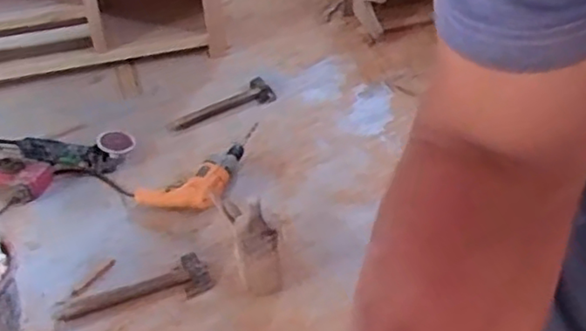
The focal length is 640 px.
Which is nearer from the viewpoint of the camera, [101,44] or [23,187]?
[23,187]

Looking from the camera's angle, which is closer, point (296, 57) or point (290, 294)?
point (290, 294)

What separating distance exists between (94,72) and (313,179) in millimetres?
786

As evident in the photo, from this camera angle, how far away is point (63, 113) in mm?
1895

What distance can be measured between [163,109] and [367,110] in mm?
644

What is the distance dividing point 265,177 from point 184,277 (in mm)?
367

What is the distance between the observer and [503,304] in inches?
11.36

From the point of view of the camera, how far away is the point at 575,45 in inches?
10.43

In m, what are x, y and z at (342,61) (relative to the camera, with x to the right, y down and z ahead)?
(0.159, -0.338, 2.092)

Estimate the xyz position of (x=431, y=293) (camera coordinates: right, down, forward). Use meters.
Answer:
(0.061, 0.056, 0.296)

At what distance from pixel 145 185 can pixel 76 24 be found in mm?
666

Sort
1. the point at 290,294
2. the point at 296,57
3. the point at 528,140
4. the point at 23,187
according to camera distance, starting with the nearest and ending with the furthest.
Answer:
1. the point at 528,140
2. the point at 290,294
3. the point at 23,187
4. the point at 296,57

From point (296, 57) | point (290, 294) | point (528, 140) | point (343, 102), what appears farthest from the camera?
point (296, 57)

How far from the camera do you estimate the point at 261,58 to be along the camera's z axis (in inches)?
82.70

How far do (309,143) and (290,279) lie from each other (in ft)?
1.522

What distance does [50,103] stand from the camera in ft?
6.149

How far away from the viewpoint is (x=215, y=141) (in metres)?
1.726

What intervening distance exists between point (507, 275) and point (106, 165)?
1449 mm

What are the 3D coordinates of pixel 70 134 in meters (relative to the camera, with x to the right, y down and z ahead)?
(-0.651, -0.091, 1.845)

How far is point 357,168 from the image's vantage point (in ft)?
5.425

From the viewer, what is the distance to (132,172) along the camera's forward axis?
63.99 inches

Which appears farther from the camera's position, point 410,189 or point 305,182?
point 305,182

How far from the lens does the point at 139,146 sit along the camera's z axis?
64.21 inches
